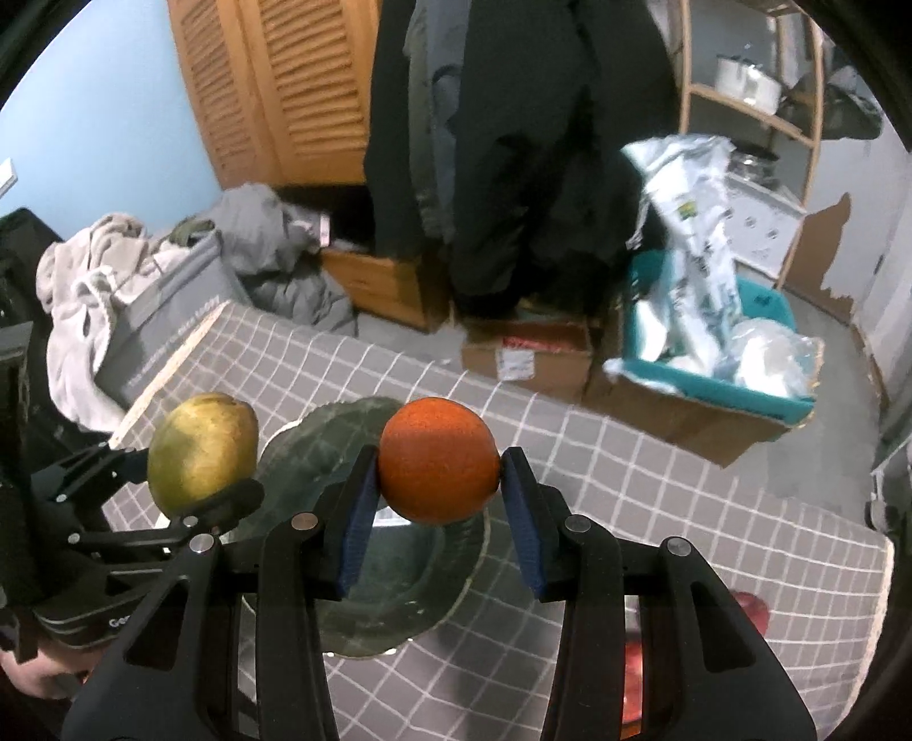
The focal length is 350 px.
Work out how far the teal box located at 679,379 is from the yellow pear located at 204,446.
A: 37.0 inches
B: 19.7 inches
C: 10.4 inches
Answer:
B
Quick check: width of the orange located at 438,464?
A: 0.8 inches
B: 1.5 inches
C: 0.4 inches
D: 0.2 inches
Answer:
B
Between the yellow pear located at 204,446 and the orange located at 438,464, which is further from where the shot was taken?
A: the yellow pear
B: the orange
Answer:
A
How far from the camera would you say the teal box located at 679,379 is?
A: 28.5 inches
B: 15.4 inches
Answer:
B
